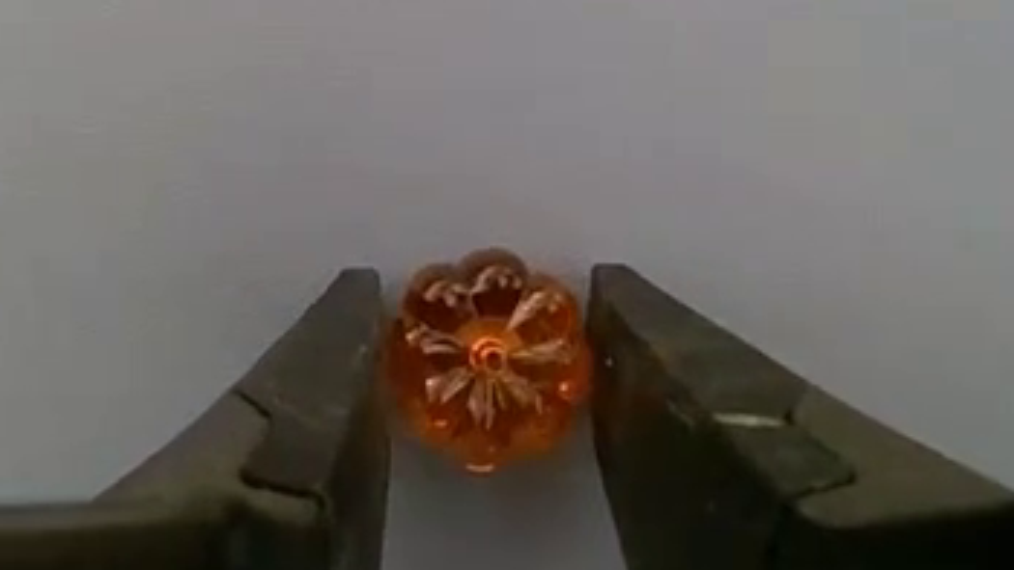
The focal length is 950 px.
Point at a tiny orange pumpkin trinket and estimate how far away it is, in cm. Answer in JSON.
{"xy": [485, 348], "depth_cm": 9.8}
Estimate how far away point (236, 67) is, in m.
0.115
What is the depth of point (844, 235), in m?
0.112
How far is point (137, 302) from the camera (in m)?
0.111
